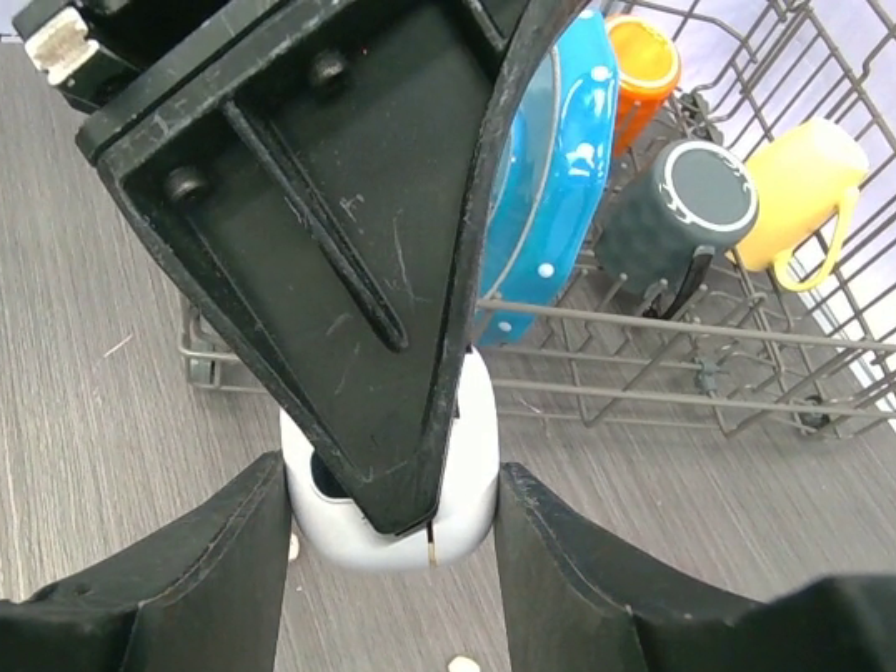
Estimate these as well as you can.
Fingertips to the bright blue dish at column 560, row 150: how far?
21.7 cm
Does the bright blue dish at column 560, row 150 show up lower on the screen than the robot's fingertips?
no
